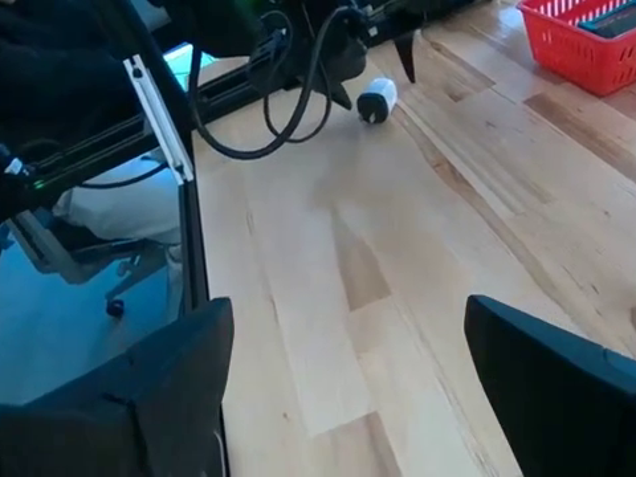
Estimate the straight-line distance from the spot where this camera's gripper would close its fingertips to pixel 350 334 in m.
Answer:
0.184

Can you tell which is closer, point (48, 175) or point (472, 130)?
point (472, 130)

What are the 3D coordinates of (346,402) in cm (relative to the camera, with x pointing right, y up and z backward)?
(1.7, -9.9, -25.9)

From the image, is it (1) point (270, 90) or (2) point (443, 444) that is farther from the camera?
(1) point (270, 90)

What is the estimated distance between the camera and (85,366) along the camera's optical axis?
145.9 cm

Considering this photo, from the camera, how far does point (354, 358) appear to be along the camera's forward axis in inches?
10.82

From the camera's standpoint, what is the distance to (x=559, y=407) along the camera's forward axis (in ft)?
0.238

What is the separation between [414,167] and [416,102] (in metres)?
0.099

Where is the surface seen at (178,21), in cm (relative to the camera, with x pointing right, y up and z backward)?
(-9.0, 14.0, -27.6)

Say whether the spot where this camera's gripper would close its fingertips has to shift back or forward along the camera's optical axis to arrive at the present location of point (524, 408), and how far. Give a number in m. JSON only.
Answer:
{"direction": "back", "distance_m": 0.027}

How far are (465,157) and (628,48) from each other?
0.138 metres

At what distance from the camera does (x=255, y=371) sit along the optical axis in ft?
0.961

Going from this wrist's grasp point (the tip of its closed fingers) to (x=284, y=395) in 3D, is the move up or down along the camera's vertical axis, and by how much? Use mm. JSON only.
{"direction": "down", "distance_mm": 82}

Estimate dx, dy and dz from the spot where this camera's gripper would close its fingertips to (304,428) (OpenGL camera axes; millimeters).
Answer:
(-19, -95, -147)

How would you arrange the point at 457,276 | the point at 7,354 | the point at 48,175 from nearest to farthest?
the point at 457,276
the point at 48,175
the point at 7,354

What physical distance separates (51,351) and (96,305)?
22.1 centimetres

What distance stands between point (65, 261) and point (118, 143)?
0.243 metres

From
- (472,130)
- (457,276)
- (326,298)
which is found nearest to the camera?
(457,276)

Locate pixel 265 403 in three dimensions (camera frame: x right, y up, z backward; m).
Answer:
(-0.034, -0.106, -0.275)

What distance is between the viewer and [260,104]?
0.545 metres

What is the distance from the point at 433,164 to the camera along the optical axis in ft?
1.204

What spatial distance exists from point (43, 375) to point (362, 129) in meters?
1.598

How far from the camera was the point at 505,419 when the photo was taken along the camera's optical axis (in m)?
0.089

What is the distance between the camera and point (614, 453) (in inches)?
2.42

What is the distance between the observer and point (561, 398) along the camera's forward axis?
72 millimetres

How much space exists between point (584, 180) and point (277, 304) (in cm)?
24.1

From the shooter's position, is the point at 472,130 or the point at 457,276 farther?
the point at 472,130
